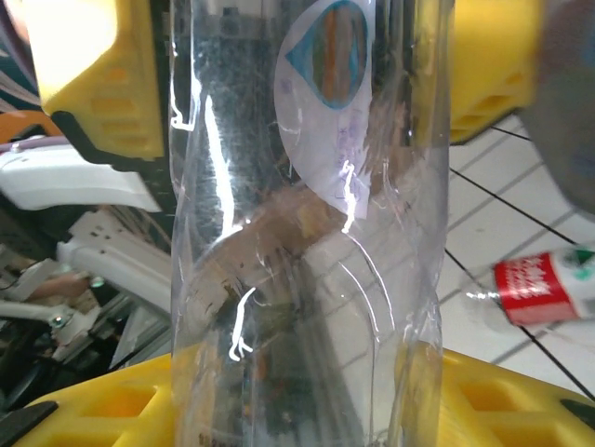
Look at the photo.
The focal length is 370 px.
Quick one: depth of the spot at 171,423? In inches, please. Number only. 2.4
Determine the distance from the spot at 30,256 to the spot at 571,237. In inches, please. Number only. 23.2
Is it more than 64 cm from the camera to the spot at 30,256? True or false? False.
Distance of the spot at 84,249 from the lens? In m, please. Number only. 0.400
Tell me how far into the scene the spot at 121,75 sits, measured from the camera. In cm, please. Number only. 7.9
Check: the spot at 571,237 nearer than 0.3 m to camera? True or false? False.
